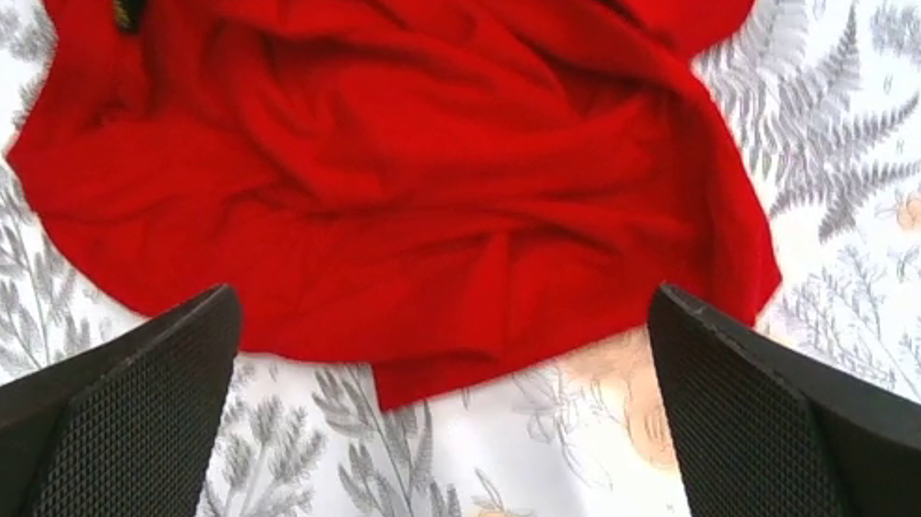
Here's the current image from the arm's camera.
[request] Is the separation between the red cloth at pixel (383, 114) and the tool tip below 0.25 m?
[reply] Yes.
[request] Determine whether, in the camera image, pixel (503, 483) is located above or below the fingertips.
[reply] Below.
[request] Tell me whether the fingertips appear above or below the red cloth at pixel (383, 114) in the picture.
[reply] Below.
